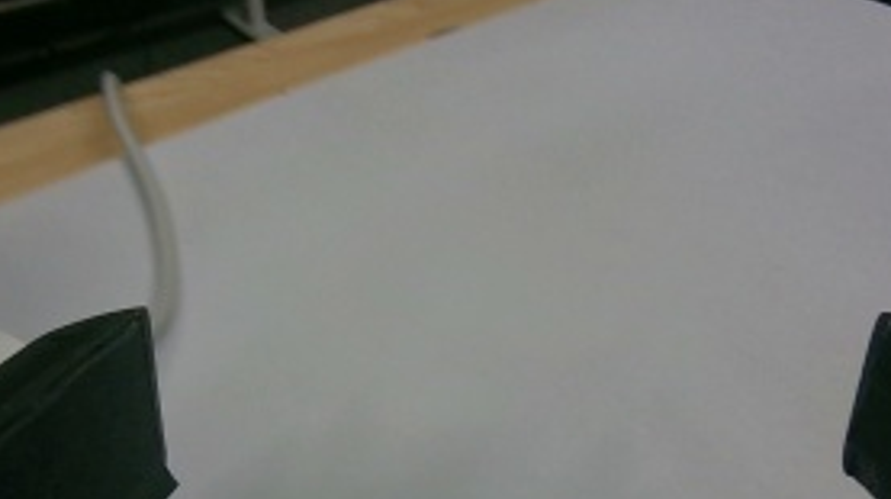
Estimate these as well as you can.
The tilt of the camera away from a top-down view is 49°.
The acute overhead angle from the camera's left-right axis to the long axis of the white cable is 66°.
